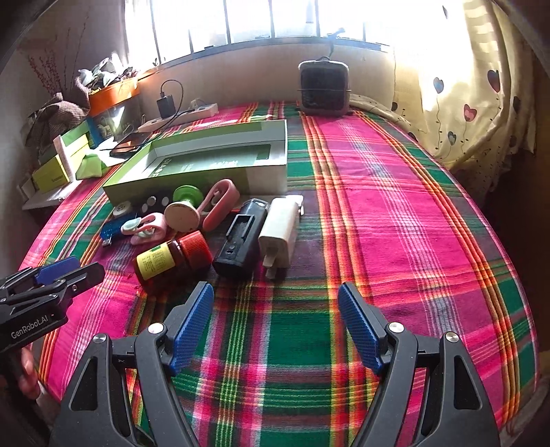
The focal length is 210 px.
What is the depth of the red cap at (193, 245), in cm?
15.2
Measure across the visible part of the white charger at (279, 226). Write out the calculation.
Physical size ≈ 5.9 cm
Edge pixels: (268, 277), (286, 198)
Apparent size = √((286 − 268)² + (277 − 198)²) = 81 px
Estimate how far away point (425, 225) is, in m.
0.17
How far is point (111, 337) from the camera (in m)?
0.11
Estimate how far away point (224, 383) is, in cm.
9.6
